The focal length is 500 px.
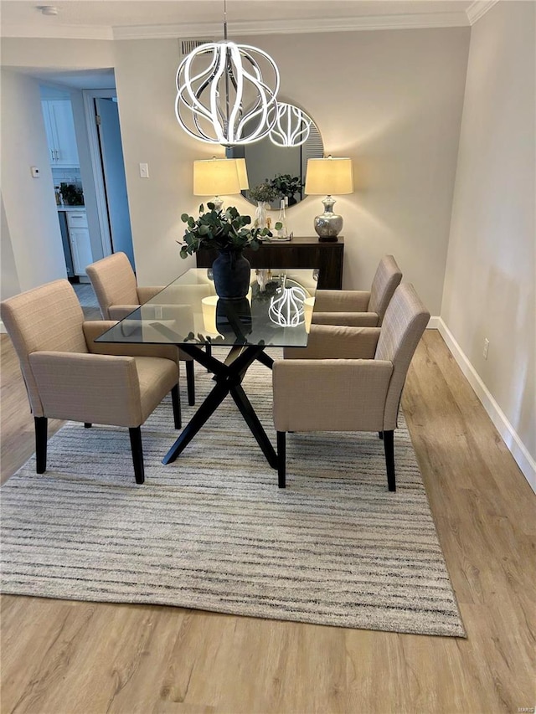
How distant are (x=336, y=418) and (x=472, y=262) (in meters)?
1.90

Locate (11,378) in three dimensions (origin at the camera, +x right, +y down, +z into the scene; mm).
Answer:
(-1794, 152, 3486)

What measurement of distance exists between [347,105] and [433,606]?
355 centimetres

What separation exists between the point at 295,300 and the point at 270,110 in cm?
213

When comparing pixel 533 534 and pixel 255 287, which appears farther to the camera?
pixel 255 287

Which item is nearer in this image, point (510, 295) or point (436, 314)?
point (510, 295)

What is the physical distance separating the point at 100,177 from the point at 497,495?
511 centimetres

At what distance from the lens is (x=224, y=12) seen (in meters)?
3.44

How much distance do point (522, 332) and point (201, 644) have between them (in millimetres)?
2013

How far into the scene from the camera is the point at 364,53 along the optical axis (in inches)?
147

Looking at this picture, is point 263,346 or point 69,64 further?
point 69,64

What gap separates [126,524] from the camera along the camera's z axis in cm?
205

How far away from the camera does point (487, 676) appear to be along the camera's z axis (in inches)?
57.1

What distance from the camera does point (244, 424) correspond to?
110 inches

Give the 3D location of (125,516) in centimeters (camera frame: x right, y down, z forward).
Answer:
(-60, 67, 210)

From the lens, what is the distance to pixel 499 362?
279cm

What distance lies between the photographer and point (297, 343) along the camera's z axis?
2.09 m

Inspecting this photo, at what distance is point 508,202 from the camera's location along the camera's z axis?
8.95 ft

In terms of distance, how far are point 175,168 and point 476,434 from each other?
314 centimetres

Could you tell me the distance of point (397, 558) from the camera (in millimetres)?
1869

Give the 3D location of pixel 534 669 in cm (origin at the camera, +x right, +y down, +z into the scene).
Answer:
(79, 92, 147)

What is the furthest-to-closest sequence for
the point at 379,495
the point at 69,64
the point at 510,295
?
the point at 69,64 → the point at 510,295 → the point at 379,495

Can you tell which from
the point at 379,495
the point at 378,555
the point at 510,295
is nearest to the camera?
the point at 378,555
